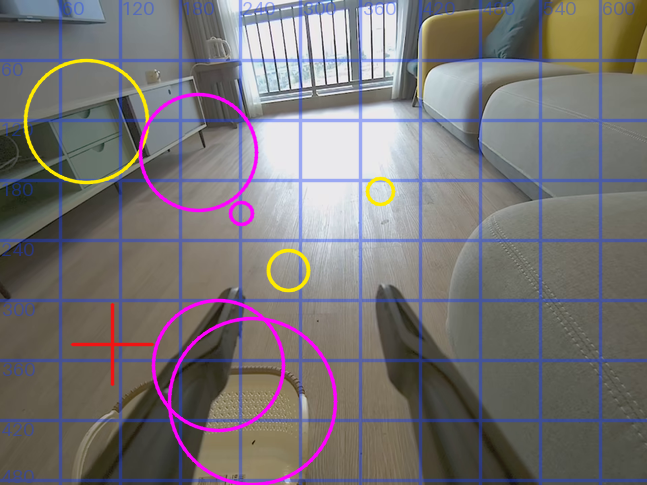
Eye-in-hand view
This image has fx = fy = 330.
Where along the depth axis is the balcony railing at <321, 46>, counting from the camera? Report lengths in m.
Its depth is about 3.24 m.
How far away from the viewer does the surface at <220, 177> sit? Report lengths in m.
Depth: 1.84 m.
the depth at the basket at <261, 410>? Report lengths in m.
Close to 0.50 m.
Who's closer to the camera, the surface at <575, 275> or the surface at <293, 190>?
The surface at <575, 275> is nearer the lens.
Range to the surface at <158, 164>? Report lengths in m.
About 2.29 m from the camera.
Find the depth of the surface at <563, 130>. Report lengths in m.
Maybe 0.92 m.
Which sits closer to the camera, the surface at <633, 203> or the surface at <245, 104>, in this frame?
The surface at <633, 203>, I think.
